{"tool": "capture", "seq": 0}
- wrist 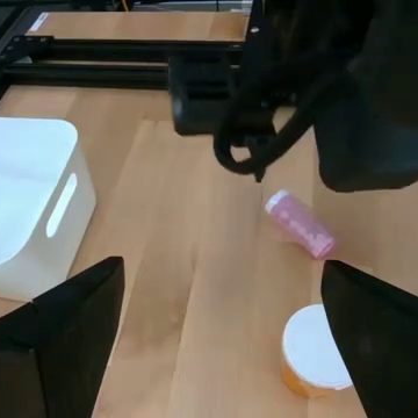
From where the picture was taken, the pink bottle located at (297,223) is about 318mm away.
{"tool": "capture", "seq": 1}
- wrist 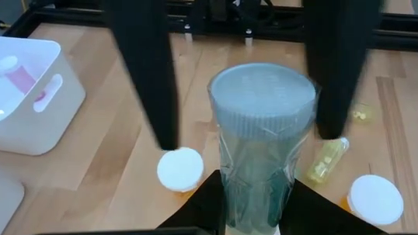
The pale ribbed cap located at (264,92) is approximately 27mm in width.
